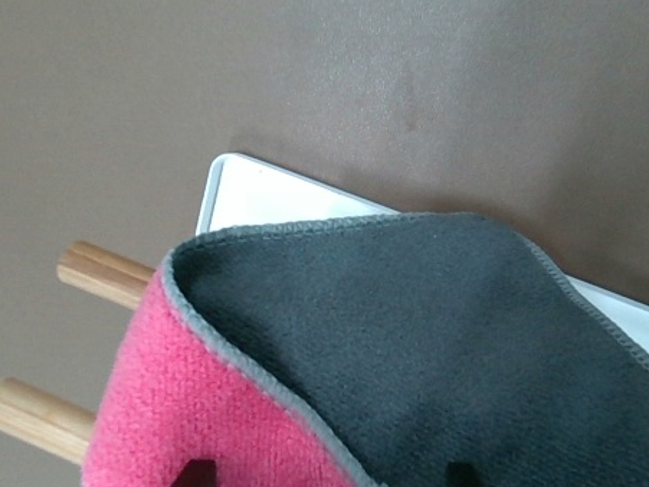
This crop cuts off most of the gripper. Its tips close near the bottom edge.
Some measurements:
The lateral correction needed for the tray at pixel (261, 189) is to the left.
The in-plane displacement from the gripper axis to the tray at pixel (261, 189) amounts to 40 mm left and 93 mm up.
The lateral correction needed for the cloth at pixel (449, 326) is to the right.
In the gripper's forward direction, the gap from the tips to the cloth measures 19 mm.
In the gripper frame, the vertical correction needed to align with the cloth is 44 mm up.
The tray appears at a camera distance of 265 mm.
